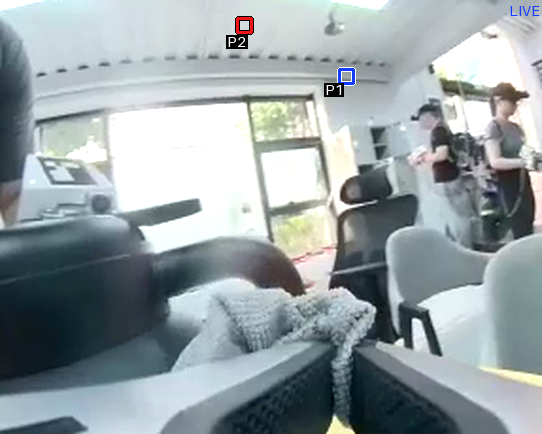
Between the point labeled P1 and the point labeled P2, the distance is 1.6 meters.
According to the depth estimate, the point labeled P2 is 2.5 meters from the camera.
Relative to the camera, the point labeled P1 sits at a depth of 3.5 meters.
